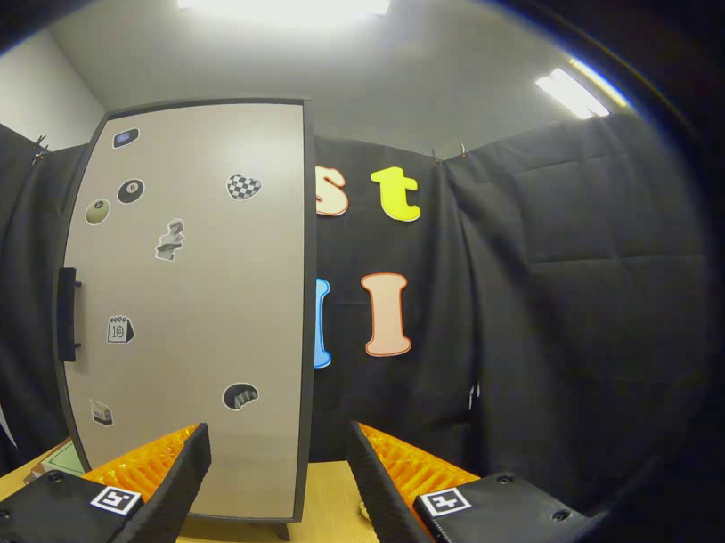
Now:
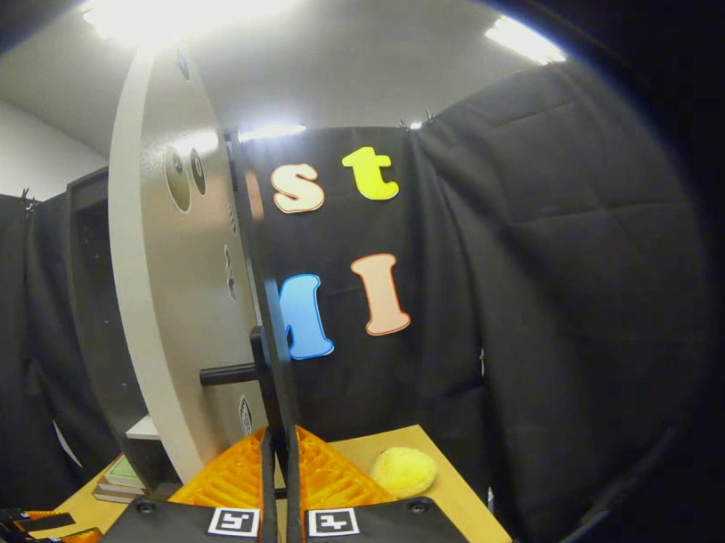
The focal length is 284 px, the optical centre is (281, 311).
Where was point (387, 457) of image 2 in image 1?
hidden
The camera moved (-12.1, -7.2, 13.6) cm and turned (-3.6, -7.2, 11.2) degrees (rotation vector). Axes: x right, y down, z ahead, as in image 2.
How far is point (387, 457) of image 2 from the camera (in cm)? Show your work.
Same point in image 1: hidden, so can't triangulate
Depth: about 57.3 cm
